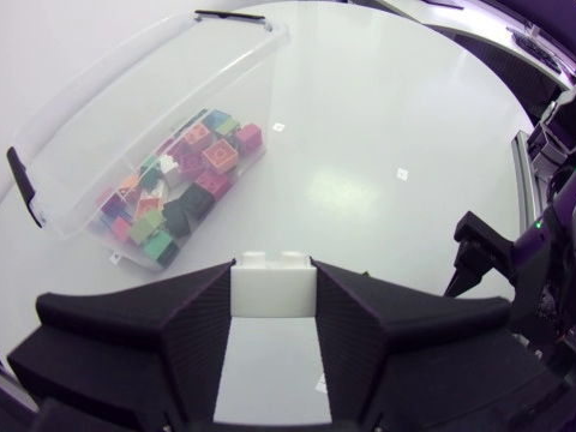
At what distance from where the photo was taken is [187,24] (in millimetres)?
274

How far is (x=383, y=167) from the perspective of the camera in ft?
1.185

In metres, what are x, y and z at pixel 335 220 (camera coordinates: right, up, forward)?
(0.056, -0.005, 0.321)

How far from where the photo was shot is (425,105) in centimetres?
43.7

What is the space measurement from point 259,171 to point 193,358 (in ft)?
1.035

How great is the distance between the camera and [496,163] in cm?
37.1

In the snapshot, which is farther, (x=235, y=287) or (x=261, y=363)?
(x=261, y=363)

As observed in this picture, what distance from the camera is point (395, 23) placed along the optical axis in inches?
25.63

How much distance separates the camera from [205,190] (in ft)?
0.933

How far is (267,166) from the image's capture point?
35.9cm

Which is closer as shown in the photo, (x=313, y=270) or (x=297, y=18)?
(x=313, y=270)

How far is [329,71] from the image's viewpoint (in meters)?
0.479

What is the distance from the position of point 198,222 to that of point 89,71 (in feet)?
0.743

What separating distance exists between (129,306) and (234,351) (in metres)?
0.234

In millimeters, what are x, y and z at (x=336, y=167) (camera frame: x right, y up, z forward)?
(66, 65, 360)

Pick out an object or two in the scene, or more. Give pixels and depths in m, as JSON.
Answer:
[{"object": "white brick", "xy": [274, 285], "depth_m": 0.097}]

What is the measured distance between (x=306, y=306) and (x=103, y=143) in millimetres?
319

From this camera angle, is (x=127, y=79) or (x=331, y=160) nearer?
(x=127, y=79)
